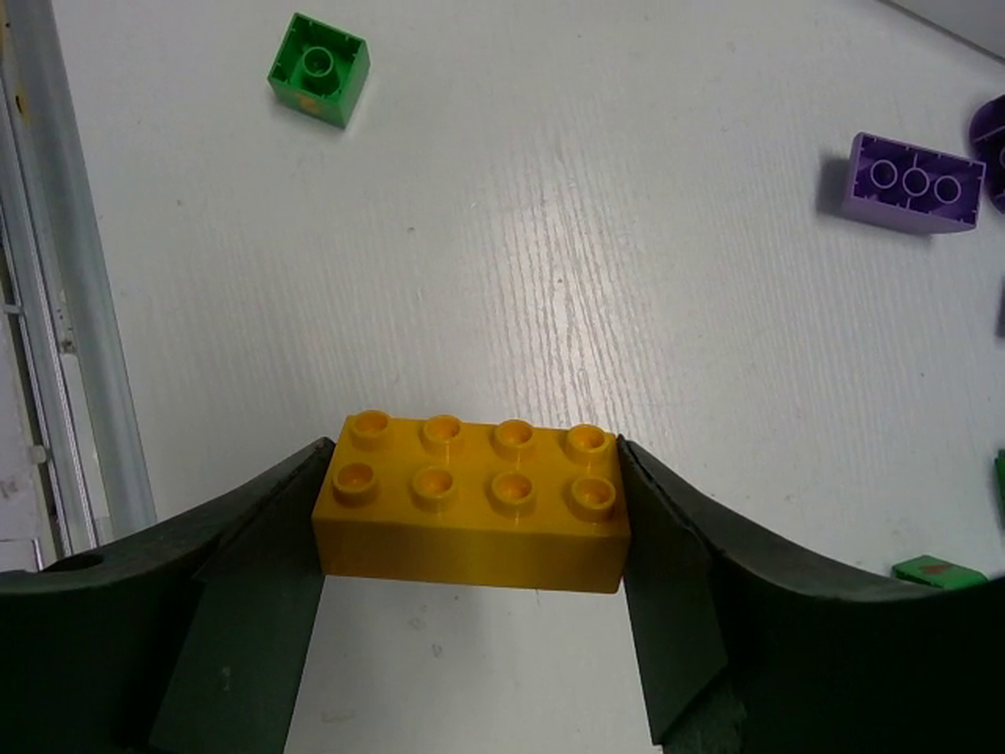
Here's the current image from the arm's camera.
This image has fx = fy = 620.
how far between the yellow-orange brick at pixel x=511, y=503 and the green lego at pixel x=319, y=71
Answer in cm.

Around 23.4 centimetres

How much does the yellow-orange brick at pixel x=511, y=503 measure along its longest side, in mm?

Around 63 millimetres

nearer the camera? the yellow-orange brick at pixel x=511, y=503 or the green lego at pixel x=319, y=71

The yellow-orange brick

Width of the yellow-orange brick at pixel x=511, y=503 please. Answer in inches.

Around 1.4 inches

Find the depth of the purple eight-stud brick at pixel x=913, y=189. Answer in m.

Around 0.287 metres

